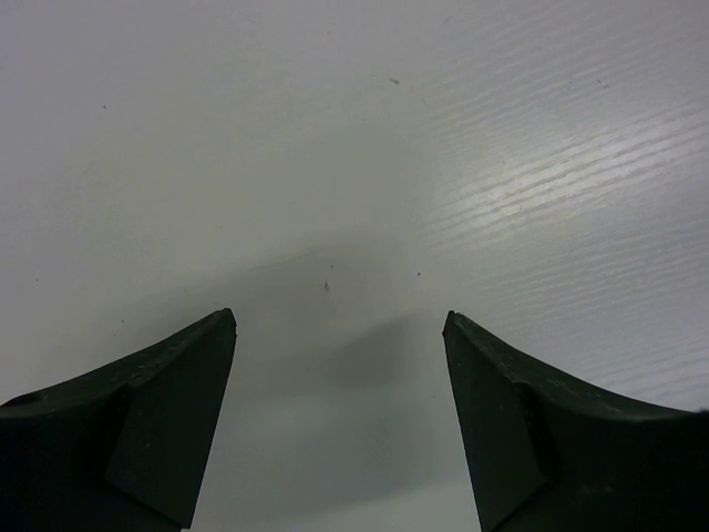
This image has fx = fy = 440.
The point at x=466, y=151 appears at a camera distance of 0.18 m.
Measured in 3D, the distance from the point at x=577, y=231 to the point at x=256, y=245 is 0.14 m.
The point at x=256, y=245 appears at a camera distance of 0.20 m.
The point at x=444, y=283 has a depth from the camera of 0.19 m.
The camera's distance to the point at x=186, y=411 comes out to 0.11 m.
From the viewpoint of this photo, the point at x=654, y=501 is 0.05 m away.
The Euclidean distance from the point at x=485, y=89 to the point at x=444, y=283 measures 0.08 m.
